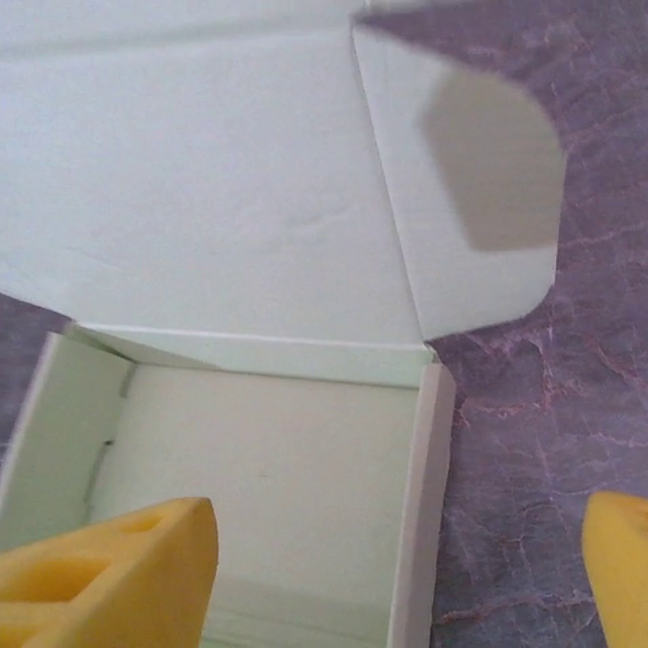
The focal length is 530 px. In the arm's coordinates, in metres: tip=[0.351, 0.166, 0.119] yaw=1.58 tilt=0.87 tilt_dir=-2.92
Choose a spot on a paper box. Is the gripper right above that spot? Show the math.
Paper box: pixel (265, 196)
Where the gripper would land: (467, 527)
Offset right in the image: about -0.030 m
Offset up in the image: about 0.070 m
Image right, in the arm's axes = (cos(yaw), sin(yaw)) = (cos(1.58), sin(1.58)) = (-0.009, 1.000)
Image up, in the arm's axes = (-sin(yaw), cos(yaw)) = (-1.000, -0.009)
Move = offset right * image right + offset up * image up = -0.030 * (-0.009, 1.000) + 0.070 * (-1.000, -0.009) = (-0.070, -0.031) m
Target = tip + move = (0.351, 0.166) + (-0.070, -0.031) = (0.281, 0.135) m
Distance to move = sqrt((-0.070)^2 + (-0.031)^2) = 0.077 m
Lined up (within 0.02 m)? 0.077 >= 0.02, so no
